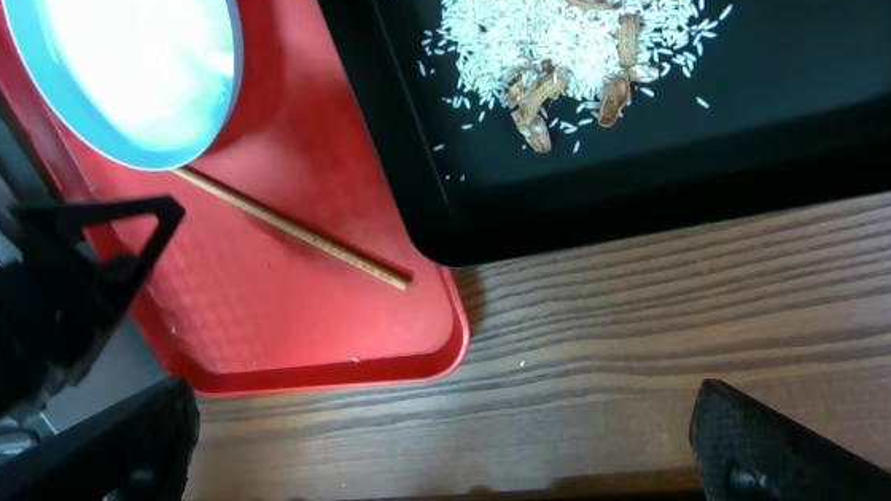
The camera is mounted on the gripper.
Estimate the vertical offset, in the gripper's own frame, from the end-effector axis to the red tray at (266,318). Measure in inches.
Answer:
7 in down.
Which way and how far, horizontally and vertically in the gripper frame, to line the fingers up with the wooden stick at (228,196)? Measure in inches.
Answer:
6 in left, 3 in down.
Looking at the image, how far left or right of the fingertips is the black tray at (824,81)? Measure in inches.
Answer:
7 in right.
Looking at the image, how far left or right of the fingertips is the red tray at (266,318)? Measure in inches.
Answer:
6 in left.
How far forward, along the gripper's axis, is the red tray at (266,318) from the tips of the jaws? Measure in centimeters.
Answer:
Approx. 26 cm.
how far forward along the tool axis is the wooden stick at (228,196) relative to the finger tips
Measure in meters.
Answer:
Approx. 0.26 m.
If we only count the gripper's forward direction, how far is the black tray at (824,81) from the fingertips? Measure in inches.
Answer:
Approx. 6 in.
